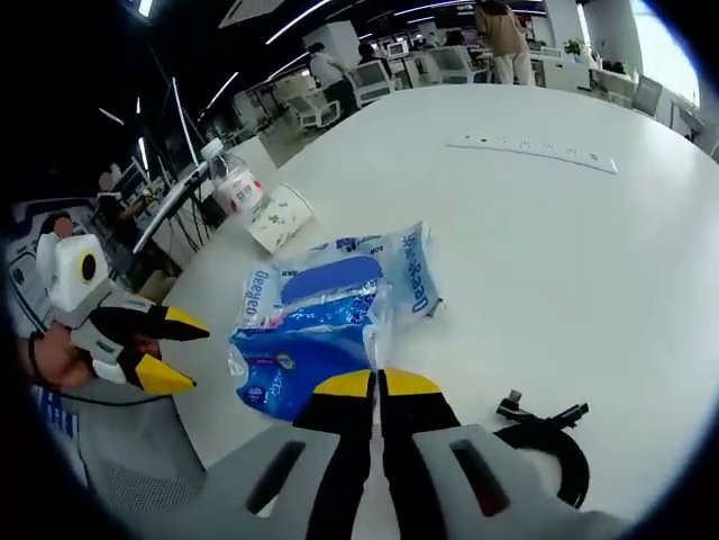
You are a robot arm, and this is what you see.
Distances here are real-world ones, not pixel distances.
- est. distance the spot at pixel x=342, y=352 to the spot at pixel x=347, y=63: 341.5 centimeters
- lens-to-spot at pixel x=173, y=316 distance: 15.9 centimeters
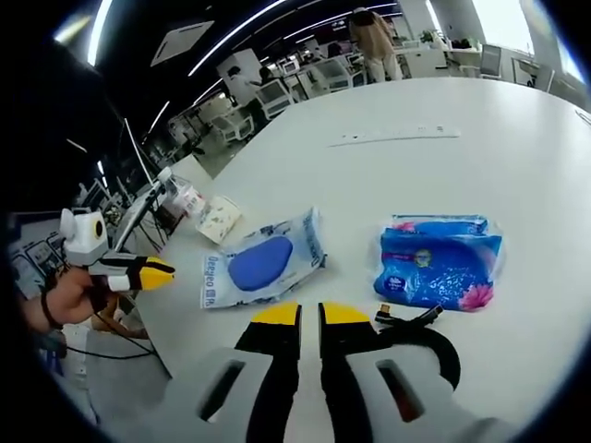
- est. distance the spot at pixel x=301, y=200 to the spot at pixel x=378, y=187: 13.1 centimeters
- lens-to-spot at pixel x=214, y=113 distance: 429.3 centimeters
